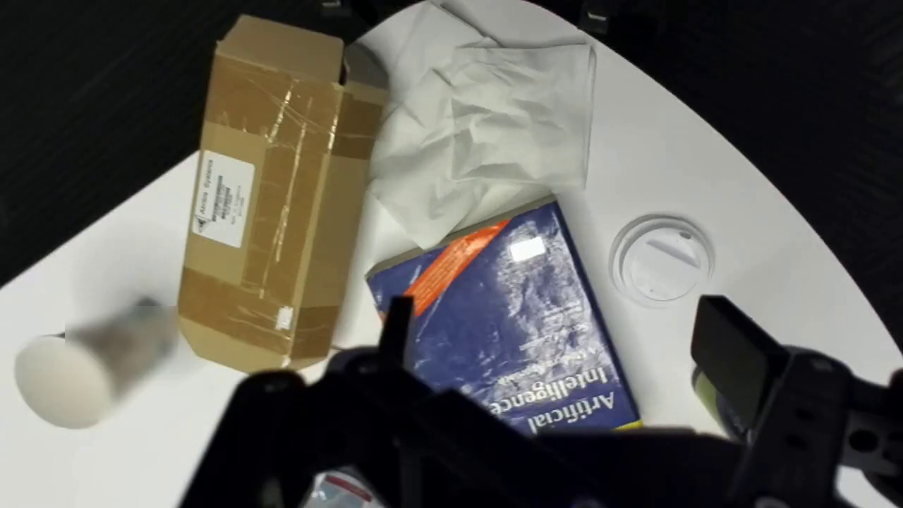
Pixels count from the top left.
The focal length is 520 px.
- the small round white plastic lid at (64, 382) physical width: 8.4 cm
